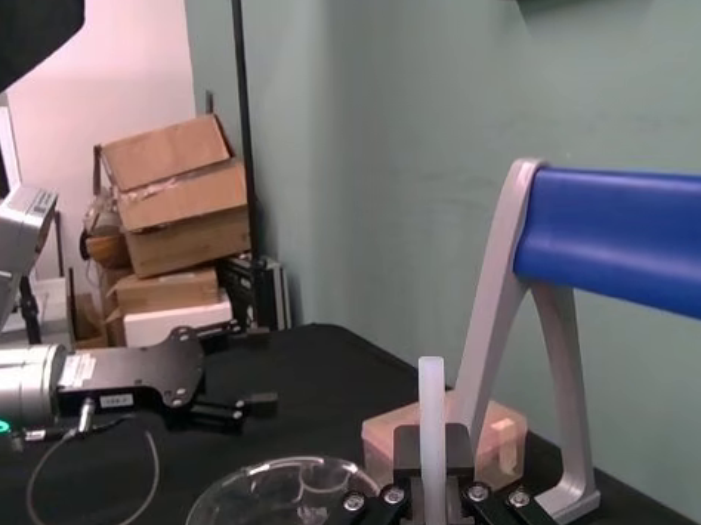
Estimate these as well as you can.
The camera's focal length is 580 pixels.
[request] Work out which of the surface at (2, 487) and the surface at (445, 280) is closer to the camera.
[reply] The surface at (2, 487), it seems.
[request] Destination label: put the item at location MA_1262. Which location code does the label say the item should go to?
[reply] Location MA_1262
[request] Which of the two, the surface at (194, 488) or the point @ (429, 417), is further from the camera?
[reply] I'd go with the surface at (194, 488).
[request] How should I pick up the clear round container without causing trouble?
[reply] Hold it gently by its sides and keep it level, so it doesn't slip or tip.
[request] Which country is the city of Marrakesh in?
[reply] Marrakesh is in Morocco.
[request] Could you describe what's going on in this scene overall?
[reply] A dark-covered table stands against a green wall, with a robot arm reaching in from the left. On the table are a clear round container, a pinkish see-through box and a grey frame with a wide blue part across its top. Cardboard boxes are piled up in the background.
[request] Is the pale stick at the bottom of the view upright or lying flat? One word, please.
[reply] Upright
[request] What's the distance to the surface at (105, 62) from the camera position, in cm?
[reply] Depth: 242.9 centimetres.
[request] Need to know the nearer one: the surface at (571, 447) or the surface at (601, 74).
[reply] The surface at (571, 447), it seems.
